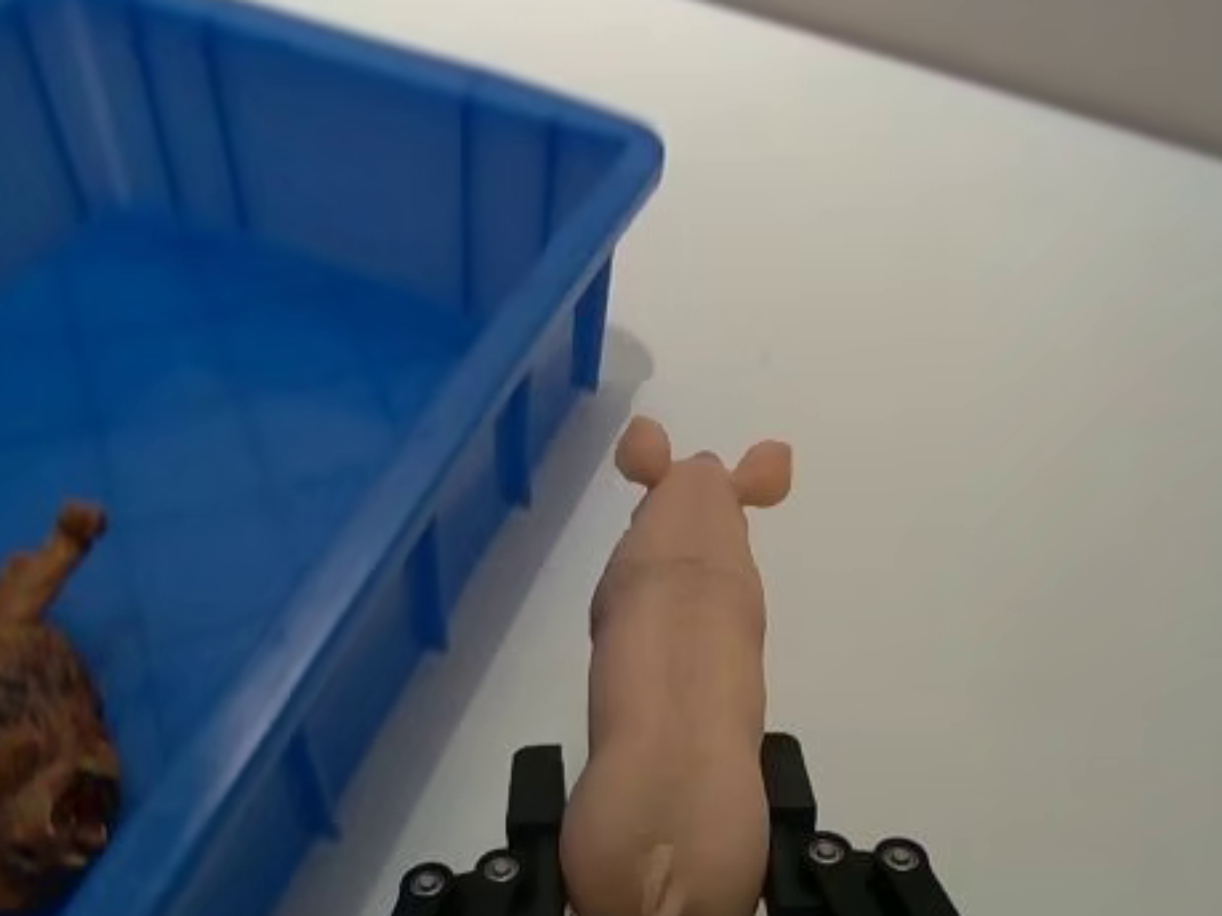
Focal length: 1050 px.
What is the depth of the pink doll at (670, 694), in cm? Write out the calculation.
Real span ≈ 2.8 cm
Edge pixels: (588, 684), (765, 706)
Span in the image = √((765 − 588)² + (706 − 684)²) = 178 px
Depth = focal length × real span ÷ span in the image = 1050 × 2.8 ÷ 178 = 16.5 cm
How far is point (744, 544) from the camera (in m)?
0.179
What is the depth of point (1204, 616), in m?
0.276
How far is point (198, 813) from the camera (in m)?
0.139
